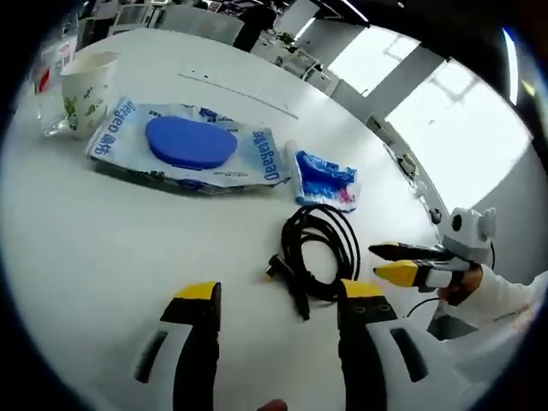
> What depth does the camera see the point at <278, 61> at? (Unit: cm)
Approximately 233.6cm
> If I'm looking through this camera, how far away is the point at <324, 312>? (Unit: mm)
Approximately 156mm
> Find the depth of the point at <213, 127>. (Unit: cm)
Approximately 19.3cm
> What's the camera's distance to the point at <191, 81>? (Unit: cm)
Approximately 24.7cm
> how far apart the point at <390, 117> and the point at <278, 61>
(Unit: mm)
Approximately 1997mm
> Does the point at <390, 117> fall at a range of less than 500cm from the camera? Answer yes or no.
Yes
